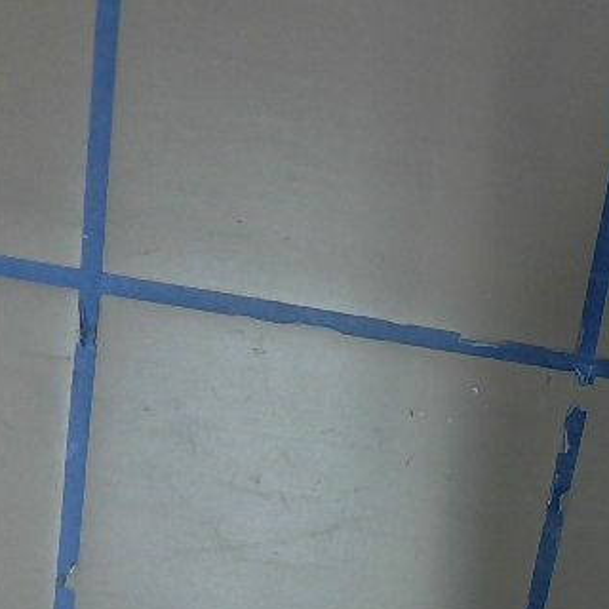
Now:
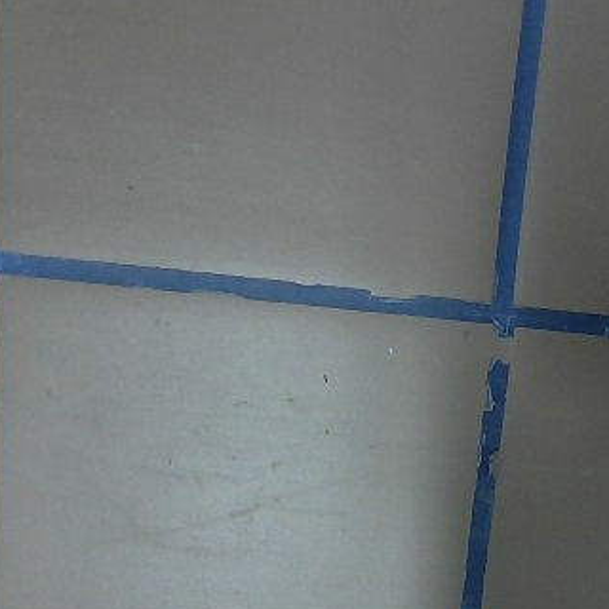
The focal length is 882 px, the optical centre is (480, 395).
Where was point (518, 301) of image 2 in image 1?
[600, 353]
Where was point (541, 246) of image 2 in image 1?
out of view
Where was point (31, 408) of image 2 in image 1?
[128, 422]
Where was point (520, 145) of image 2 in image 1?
out of view
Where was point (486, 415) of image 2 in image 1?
[560, 457]
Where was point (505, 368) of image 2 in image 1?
[582, 414]
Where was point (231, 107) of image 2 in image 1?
[342, 151]
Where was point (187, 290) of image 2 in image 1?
[286, 321]
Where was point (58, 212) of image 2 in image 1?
[167, 239]
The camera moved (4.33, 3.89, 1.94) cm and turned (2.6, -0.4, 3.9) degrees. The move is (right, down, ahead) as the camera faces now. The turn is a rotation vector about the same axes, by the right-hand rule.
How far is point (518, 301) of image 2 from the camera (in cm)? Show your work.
Same point in image 1: (600, 353)
Lens distortion: small
With the camera's turn undone = (600, 353) rotated by (-2.6, 0.4, -3.9) degrees = (604, 385)
Parallax in x = 604 − 518 = 86 px
Pixels from centre = 604 − 480 = 124 px
Depth = (focal length × move right − pixels from centre × move ahead) / parallax = (882 × 4.33 − 124 × 1.94) / 86 = (3819.06 − 240.56) / 86 = 3578.5 / 86 = 41.6 cm
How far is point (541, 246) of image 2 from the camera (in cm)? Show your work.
Same point in image 1: out of view, so can't triangulate
Depth ≈ 40.9 cm
